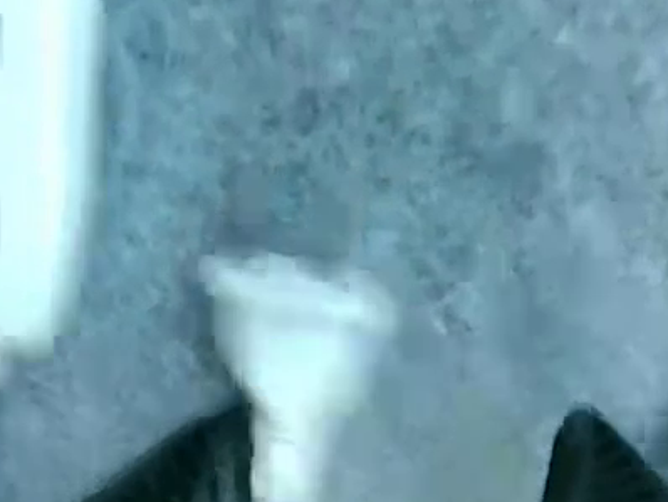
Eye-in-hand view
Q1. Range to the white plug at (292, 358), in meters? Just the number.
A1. 0.109

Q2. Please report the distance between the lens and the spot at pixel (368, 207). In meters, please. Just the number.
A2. 0.108

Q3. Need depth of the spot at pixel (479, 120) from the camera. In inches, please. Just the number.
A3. 4.2

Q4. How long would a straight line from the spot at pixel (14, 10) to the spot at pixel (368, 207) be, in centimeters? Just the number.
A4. 5.1

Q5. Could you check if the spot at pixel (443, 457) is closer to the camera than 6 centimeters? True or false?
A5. False

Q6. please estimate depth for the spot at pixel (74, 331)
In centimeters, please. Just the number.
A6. 10.8

